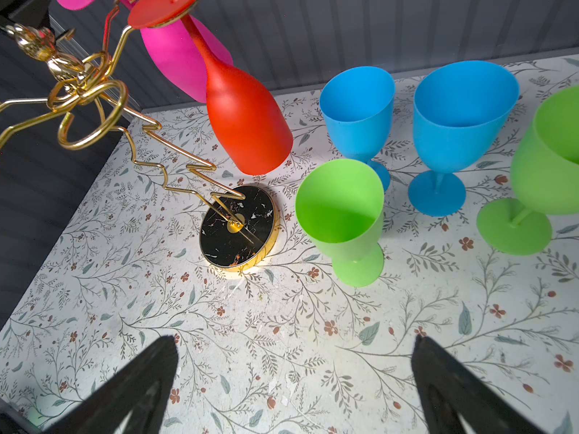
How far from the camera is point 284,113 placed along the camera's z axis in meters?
0.552

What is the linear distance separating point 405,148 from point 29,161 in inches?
34.95

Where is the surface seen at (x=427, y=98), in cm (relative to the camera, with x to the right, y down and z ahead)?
(14.9, -12.0, 25.7)

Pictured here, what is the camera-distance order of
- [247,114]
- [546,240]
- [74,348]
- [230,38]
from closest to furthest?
[247,114]
[546,240]
[74,348]
[230,38]

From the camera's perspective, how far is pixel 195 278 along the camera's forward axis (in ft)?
1.456

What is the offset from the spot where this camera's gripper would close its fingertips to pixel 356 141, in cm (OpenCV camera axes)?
(7.7, -13.1, 18.3)

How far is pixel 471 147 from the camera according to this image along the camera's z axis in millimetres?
225

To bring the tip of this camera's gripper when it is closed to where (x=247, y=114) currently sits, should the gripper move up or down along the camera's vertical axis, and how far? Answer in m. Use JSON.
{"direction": "up", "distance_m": 0.145}

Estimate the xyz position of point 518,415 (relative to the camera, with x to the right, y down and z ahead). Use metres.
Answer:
(0.055, 0.044, 0.058)

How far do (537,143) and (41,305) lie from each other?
2.844ft

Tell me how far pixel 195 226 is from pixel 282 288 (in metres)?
0.232

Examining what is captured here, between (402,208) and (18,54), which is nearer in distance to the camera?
(402,208)

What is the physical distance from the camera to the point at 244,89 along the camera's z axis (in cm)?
24.0

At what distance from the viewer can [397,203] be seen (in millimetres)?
372

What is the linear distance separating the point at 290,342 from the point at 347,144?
26.0 centimetres

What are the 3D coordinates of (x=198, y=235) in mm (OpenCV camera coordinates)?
(-179, 35, 484)

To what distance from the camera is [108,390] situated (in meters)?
0.069

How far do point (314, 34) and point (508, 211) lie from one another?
45.5 cm

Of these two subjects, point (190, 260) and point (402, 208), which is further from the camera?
point (190, 260)

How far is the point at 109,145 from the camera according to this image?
0.796m

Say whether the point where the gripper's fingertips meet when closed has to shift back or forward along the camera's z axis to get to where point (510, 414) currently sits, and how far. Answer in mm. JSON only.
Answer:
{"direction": "back", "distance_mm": 37}

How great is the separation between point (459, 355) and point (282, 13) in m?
0.596

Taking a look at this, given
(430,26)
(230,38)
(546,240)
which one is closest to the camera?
(546,240)

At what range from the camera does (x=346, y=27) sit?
1.527ft

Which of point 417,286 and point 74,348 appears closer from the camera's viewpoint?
point 417,286

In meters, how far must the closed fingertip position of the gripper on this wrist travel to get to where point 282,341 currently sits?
0.277

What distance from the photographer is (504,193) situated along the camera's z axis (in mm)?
325
